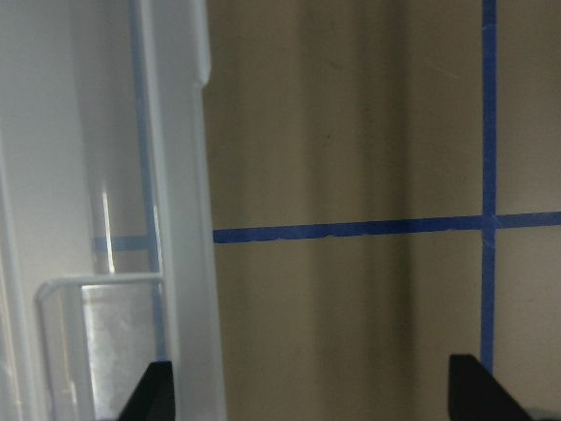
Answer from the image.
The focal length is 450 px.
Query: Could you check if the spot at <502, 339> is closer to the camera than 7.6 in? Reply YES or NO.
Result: NO
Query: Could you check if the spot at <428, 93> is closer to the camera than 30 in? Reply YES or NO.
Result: YES
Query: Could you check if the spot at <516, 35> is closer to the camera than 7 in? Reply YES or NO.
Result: NO
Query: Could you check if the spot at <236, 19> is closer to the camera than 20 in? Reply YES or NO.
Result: YES
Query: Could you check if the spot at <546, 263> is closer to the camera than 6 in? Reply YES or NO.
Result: NO
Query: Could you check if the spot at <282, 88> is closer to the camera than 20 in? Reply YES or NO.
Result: YES
